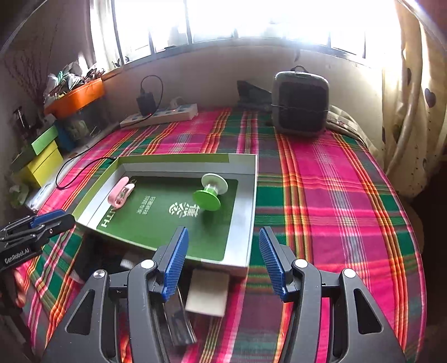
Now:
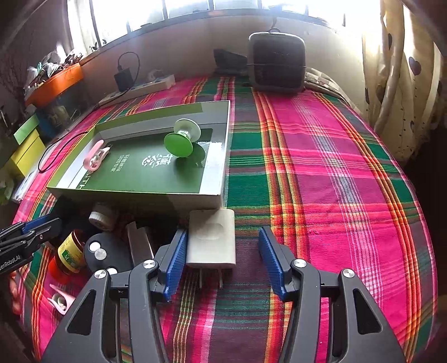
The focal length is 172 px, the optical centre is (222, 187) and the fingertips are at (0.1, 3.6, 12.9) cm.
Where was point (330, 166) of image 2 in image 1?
[343, 225]
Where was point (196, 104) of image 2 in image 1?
[223, 153]
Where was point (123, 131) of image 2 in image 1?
[148, 168]
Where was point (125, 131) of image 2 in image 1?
[150, 168]
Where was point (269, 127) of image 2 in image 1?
[291, 182]
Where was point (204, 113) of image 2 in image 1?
[231, 164]
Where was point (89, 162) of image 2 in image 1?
[114, 199]
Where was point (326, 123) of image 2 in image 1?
[344, 173]
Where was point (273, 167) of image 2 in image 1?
[292, 229]
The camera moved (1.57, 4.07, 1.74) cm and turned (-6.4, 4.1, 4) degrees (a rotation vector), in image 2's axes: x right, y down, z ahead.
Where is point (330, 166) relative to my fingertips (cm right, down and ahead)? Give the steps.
Match in image 1: (343, 225)
Lens distortion: too large to triangulate
Depth by eye: about 16.4 cm
Right of the camera: about 12.1 cm
Down from the camera: about -2.3 cm
Offset = (right, down, depth) - fingertips = (12.1, -2.3, 16.4) - (0.1, 3.6, 12.9) = (12.0, -5.9, 3.5) cm
Would the fingertips close on that exact spot? no
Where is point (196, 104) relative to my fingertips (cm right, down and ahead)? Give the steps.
Match in image 1: (223, 153)
Lens distortion: too large to triangulate
Depth by eye: about 20.5 cm
Right of the camera: about -3.4 cm
Down from the camera: about -10.9 cm
Offset = (right, down, depth) - fingertips = (-3.4, -10.9, 20.5) - (0.1, 3.6, 12.9) = (-3.5, -14.5, 7.6) cm
Would the fingertips close on that exact spot? no
